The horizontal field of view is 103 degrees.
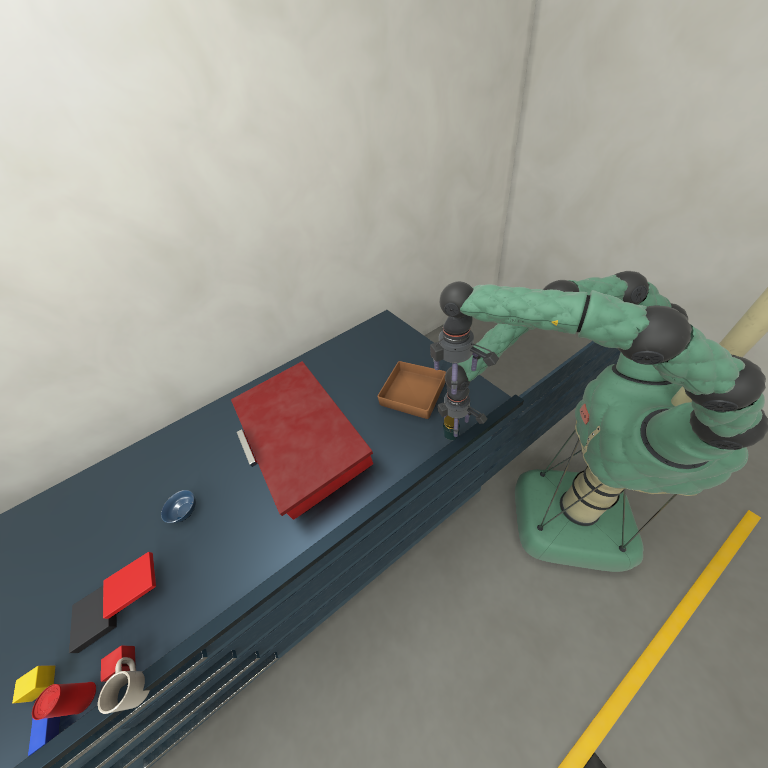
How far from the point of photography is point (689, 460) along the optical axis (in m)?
0.758

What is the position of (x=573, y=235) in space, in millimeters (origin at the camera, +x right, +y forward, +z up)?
(1425, 2269, 1116)

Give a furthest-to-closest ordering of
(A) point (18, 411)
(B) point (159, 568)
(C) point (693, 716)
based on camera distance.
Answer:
(A) point (18, 411), (C) point (693, 716), (B) point (159, 568)

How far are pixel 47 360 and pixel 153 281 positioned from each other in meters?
0.607

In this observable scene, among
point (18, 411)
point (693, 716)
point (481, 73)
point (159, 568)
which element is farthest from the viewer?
point (481, 73)

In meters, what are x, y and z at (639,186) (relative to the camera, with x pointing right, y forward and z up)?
(1.540, 1.819, 1.191)

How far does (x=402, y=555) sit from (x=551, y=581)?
74.9 centimetres

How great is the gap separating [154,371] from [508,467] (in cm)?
220.1

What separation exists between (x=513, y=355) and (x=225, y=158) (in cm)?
232.0

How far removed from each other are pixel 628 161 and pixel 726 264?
810mm

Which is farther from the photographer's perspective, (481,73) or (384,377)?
(481,73)

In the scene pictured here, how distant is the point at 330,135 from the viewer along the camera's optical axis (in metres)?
1.573

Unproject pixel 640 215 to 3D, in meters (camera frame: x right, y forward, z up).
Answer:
(1.602, 1.885, 1.052)

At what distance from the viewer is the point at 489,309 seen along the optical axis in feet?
1.953

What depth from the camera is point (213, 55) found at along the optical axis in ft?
3.938

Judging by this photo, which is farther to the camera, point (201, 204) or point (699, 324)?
point (699, 324)

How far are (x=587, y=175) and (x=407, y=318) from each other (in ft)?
5.074

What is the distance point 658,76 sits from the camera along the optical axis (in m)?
1.543

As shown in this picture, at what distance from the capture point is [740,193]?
1517 millimetres

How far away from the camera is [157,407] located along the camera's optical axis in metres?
1.851

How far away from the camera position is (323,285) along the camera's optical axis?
2025 millimetres

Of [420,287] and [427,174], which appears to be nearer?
[427,174]

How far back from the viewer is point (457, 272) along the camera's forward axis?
2691 millimetres
